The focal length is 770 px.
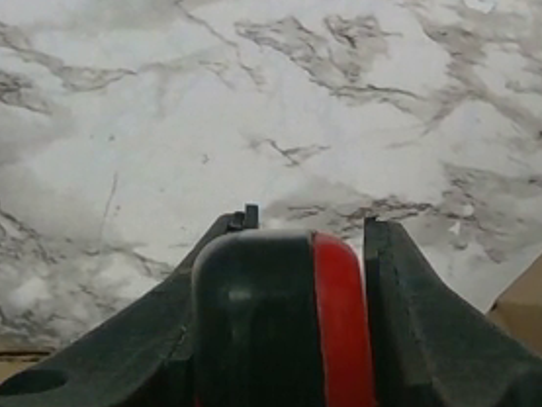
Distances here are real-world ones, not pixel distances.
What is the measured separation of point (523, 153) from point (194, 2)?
0.168 meters

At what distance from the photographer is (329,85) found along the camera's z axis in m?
0.342

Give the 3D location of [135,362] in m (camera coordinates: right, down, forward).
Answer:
(-0.014, 0.017, 0.085)

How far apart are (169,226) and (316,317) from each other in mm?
245

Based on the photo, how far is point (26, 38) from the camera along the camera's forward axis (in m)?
0.369

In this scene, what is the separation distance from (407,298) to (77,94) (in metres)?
0.284

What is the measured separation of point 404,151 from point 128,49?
0.448ft

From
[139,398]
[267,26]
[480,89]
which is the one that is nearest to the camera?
[139,398]

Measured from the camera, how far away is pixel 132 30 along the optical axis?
0.363m

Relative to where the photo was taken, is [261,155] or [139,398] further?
[261,155]

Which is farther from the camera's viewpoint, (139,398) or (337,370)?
(337,370)

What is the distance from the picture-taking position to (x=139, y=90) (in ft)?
1.159

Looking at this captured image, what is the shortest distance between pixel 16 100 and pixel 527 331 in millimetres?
249

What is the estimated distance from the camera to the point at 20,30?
371mm

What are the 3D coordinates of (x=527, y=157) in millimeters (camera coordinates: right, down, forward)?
(110, -20, 320)

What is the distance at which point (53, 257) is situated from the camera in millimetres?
337

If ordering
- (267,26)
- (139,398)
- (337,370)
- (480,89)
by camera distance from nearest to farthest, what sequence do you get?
(139,398)
(337,370)
(480,89)
(267,26)

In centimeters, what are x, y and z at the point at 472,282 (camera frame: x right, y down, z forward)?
(8.2, 3.2, 30.9)

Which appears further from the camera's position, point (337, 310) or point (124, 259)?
point (124, 259)

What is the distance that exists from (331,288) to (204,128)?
10.05 inches

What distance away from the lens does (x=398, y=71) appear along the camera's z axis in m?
0.339

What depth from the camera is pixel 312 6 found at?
354 mm

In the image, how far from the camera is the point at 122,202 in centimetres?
33.9
